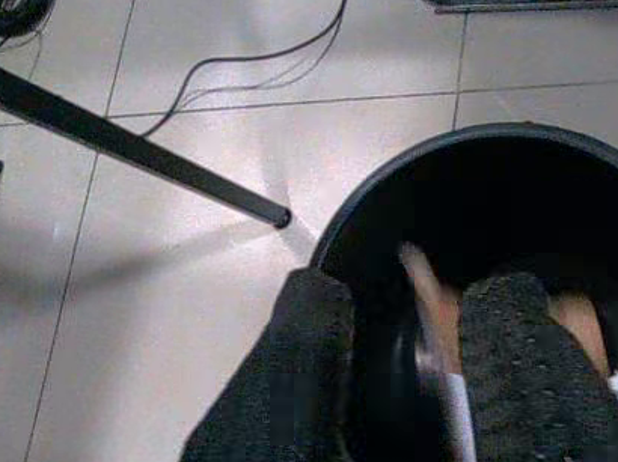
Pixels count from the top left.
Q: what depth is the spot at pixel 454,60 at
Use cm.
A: 71.4
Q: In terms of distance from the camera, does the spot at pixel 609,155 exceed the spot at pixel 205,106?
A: no
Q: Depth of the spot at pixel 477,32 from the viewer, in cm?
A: 70.8
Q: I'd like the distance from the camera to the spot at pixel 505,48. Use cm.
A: 68.5
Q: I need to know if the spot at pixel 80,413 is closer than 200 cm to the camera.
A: yes
